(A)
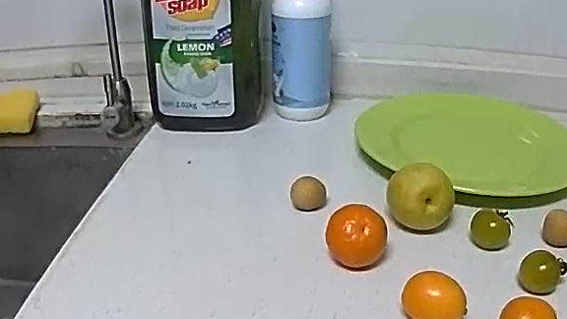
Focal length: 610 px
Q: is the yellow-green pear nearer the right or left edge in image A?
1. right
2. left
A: 1
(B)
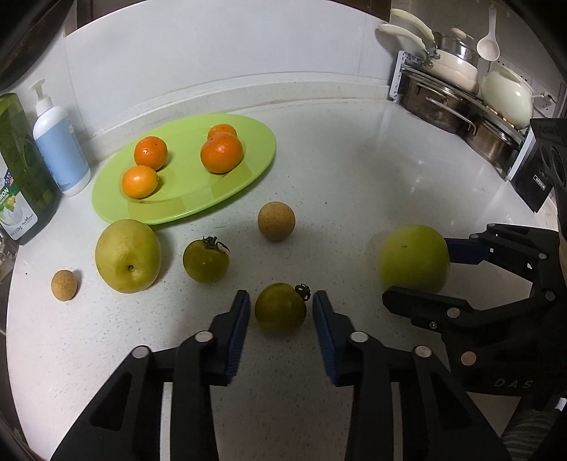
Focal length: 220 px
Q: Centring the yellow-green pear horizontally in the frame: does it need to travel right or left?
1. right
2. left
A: 1
